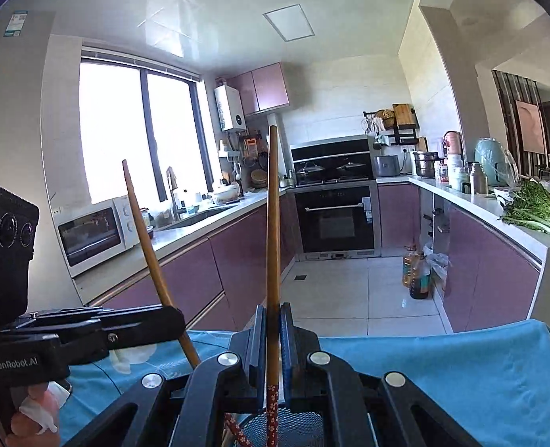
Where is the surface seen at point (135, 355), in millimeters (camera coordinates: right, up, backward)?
(-277, -250, -369)

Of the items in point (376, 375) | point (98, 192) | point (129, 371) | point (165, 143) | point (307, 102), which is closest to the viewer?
point (376, 375)

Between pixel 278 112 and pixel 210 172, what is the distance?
1.133m

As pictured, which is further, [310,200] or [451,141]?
[310,200]

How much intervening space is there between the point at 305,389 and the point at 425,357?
0.986ft

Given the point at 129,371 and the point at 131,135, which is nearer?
the point at 129,371

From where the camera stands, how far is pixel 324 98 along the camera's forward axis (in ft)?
8.523

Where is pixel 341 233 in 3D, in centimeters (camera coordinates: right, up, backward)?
(66.5, -8.8, -239.5)

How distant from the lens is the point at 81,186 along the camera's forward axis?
1002mm

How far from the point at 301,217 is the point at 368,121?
1377 mm

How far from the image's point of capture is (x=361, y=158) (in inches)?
96.19

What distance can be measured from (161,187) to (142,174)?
20.2 cm

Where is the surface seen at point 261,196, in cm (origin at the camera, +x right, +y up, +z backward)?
(-12.0, 23.3, -212.4)

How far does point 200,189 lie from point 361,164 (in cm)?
165.0

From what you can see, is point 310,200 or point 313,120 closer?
point 310,200

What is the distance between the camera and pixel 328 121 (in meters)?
2.662

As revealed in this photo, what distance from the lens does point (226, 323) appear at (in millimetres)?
1264

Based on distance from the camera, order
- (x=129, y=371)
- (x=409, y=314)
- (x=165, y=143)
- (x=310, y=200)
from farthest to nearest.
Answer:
1. (x=310, y=200)
2. (x=165, y=143)
3. (x=409, y=314)
4. (x=129, y=371)

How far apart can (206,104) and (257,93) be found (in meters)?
0.643

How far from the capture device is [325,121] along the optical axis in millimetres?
2672

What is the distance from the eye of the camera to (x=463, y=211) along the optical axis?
872 millimetres

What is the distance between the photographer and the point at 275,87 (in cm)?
247.6

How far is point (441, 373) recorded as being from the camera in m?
0.219
